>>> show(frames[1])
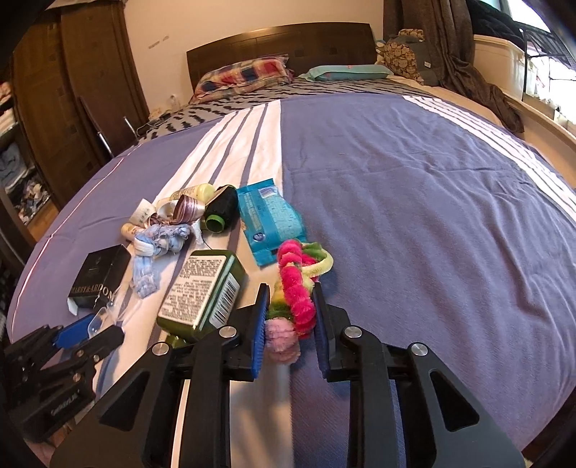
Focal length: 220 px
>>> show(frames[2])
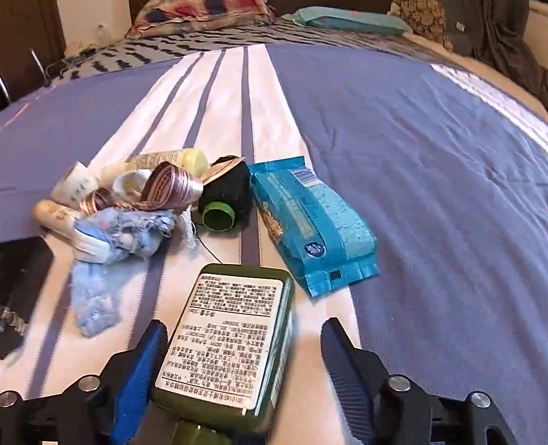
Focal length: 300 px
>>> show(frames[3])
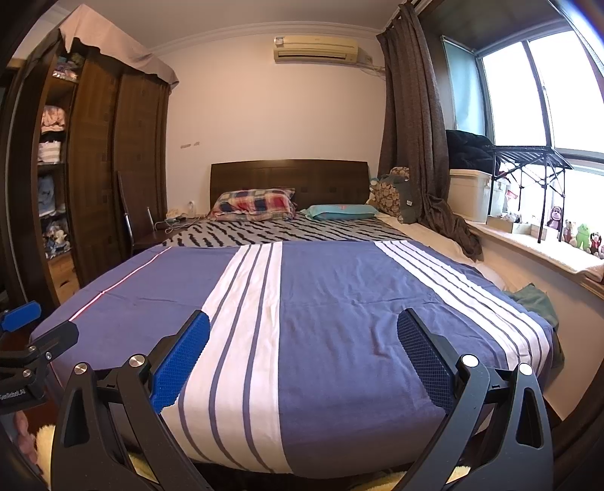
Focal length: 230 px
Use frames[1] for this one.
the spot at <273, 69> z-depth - 1063 millimetres
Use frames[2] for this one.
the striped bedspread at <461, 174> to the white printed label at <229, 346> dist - 236 millimetres
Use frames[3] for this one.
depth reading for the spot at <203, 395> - 279 millimetres
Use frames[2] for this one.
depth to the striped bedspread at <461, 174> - 222 millimetres
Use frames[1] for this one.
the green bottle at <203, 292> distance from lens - 120 millimetres
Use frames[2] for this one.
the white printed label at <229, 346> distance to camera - 92 millimetres
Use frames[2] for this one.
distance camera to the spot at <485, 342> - 109 millimetres
